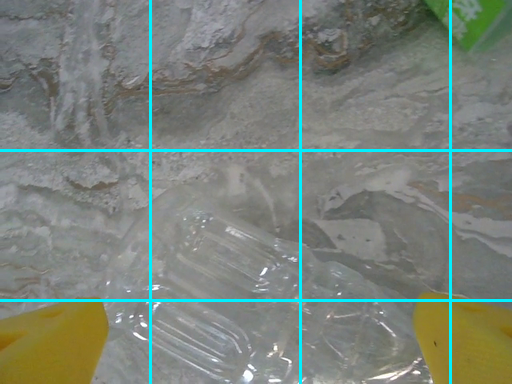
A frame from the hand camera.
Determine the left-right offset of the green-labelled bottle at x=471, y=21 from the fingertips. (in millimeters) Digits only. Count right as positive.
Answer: +84
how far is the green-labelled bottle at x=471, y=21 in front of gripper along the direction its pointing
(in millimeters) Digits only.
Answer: 70
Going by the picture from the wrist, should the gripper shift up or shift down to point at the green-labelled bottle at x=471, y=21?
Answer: up
